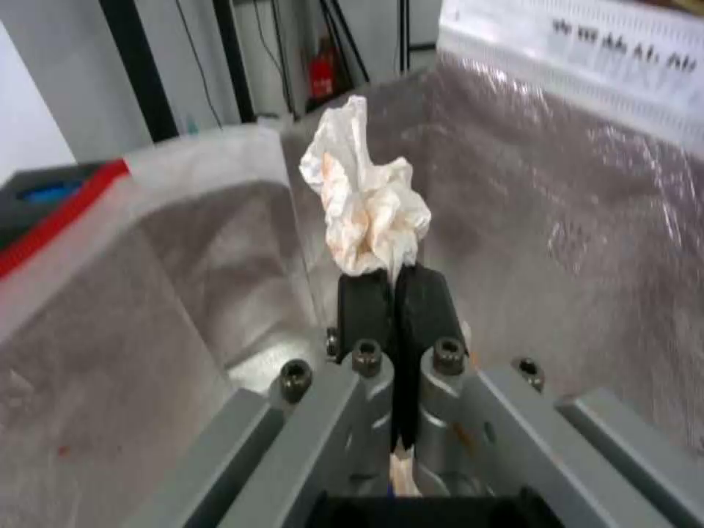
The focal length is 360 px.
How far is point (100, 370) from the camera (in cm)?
21.1
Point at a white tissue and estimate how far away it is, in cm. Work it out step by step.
Location: (378, 218)
Edge pixels: (324, 209), (411, 174)
Size in pixels = √((411 - 324)² + (209 - 174)²) = 94 px
Real size ≈ 3.5 cm
Distance from the camera = focal length × real size / size in pixels = 360 × 3.5 / 94 = 13.4 cm
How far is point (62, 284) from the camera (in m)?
0.180
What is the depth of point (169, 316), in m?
0.237
